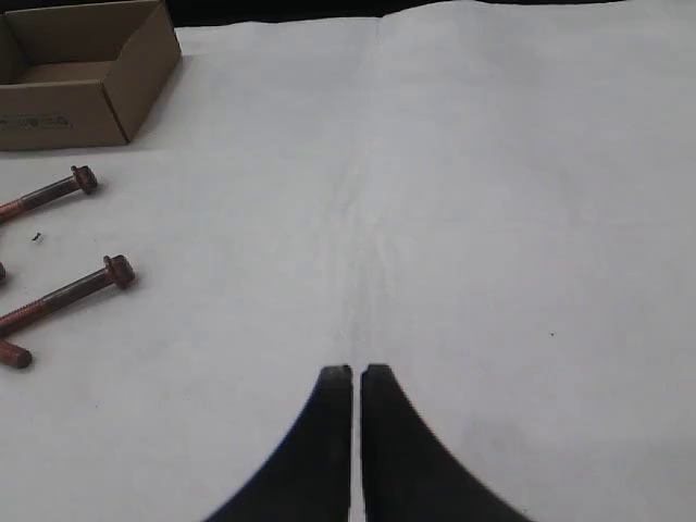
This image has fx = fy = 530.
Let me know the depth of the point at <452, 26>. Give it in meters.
I'd say 0.473 m.
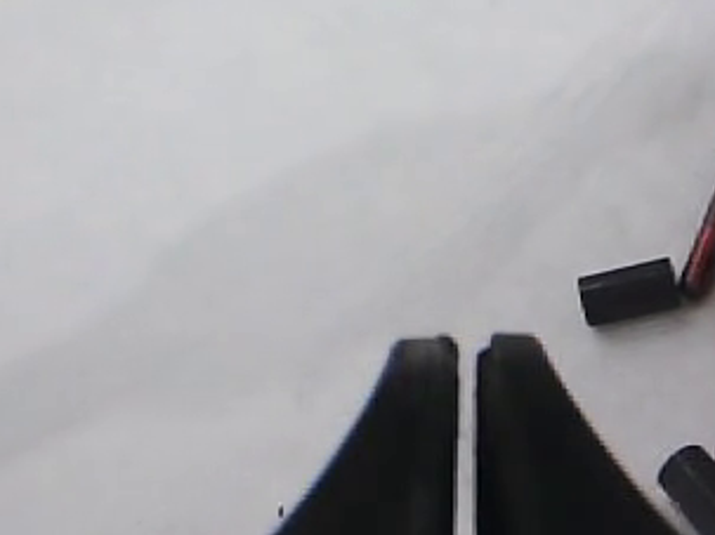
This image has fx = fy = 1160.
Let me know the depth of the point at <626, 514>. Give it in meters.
I'd say 0.087 m.
